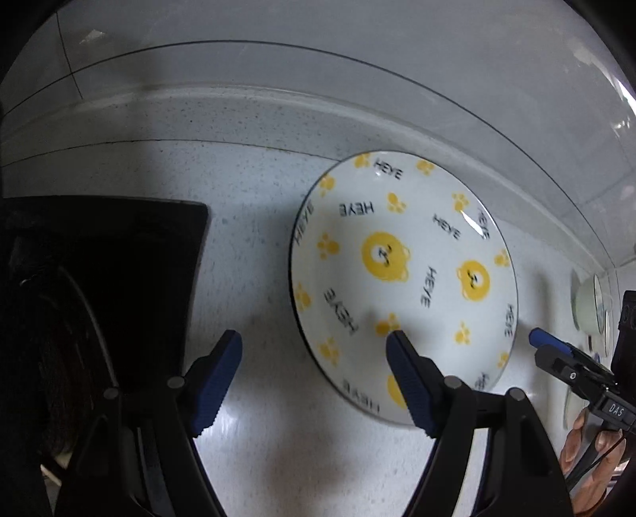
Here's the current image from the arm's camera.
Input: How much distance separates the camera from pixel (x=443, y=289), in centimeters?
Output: about 19.2 cm
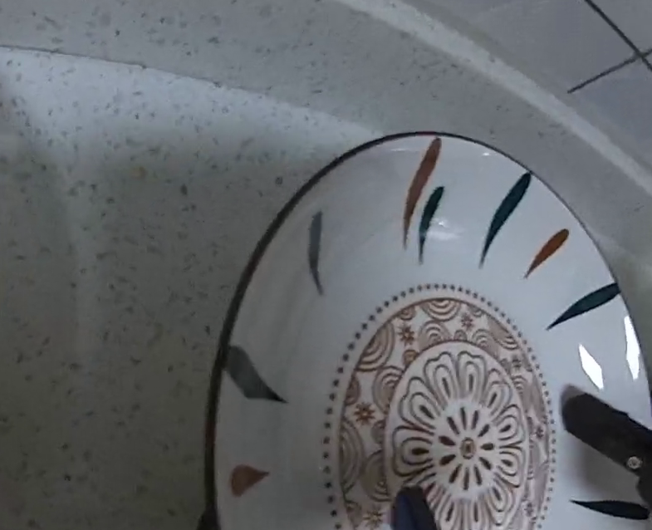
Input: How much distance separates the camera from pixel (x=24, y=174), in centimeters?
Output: about 12.4 cm
